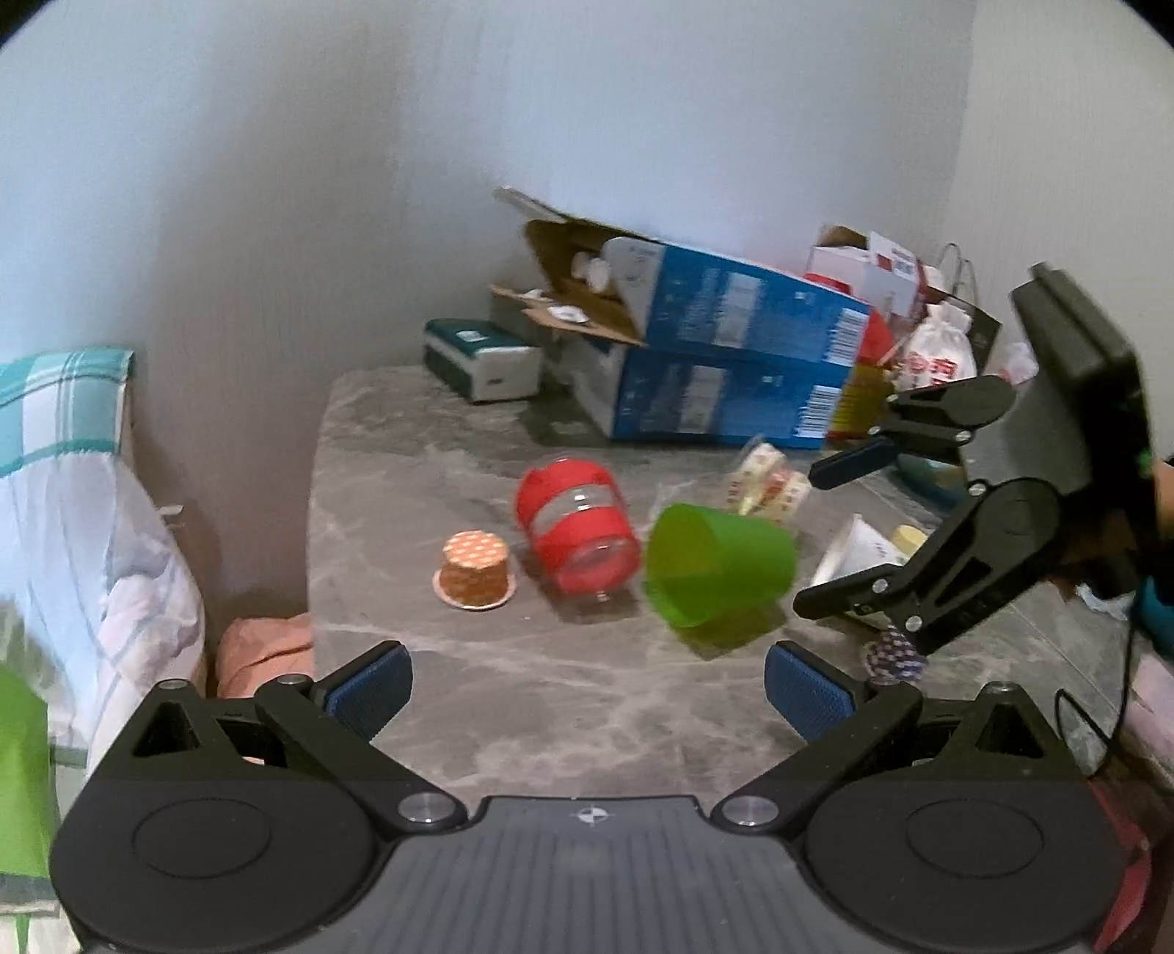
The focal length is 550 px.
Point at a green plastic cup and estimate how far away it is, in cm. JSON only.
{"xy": [711, 564], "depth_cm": 29.1}
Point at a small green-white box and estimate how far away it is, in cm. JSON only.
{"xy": [478, 359], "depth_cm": 53.2}
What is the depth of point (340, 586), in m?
0.30
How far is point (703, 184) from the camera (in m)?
0.65
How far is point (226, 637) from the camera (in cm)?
62.7
